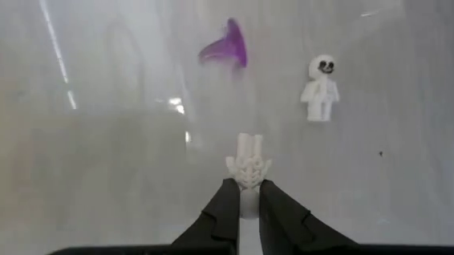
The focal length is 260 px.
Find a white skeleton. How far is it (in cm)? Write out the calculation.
Location: (320, 95)
Edge pixels: (320, 55), (320, 121)
Span in the image = 121 − 55 = 66 px
Real span ≈ 3.6 cm
Depth = focal length × real span / span in the image = 260 × 3.6 / 66 = 14.2 cm
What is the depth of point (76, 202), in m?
0.117
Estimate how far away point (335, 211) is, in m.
0.155
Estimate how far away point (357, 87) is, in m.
0.155
